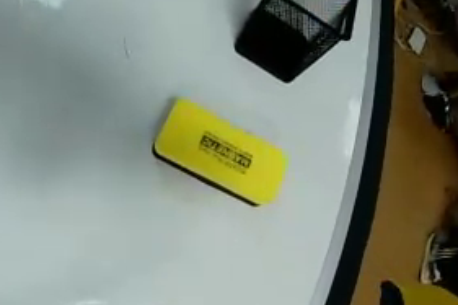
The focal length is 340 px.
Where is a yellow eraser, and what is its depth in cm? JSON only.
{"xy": [201, 144], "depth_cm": 27.3}
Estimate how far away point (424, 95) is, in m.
1.54
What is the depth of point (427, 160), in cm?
143.5
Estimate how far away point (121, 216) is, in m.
0.27
